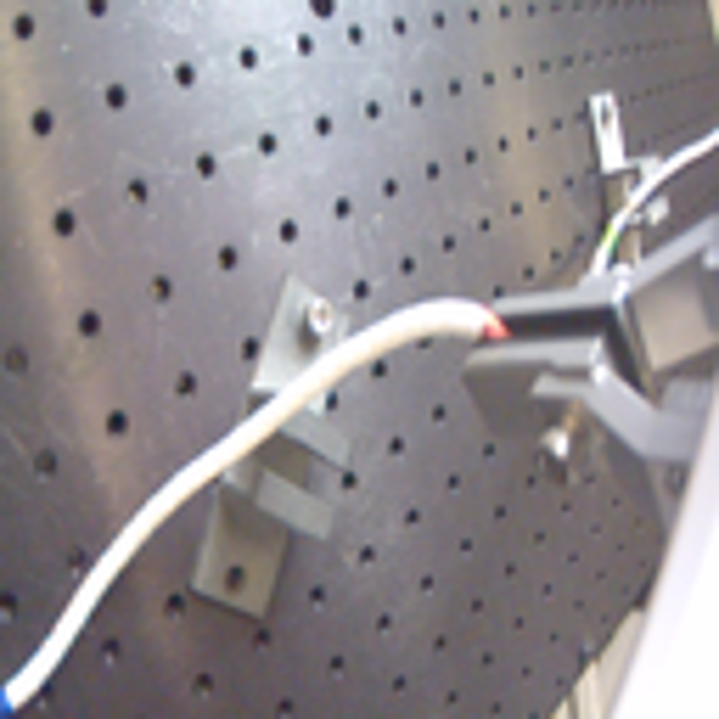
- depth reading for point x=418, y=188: 0.24 m
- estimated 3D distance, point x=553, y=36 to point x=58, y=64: 0.26 m
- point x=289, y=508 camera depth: 0.18 m
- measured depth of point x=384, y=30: 0.23 m
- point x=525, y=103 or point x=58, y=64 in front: Point x=58, y=64
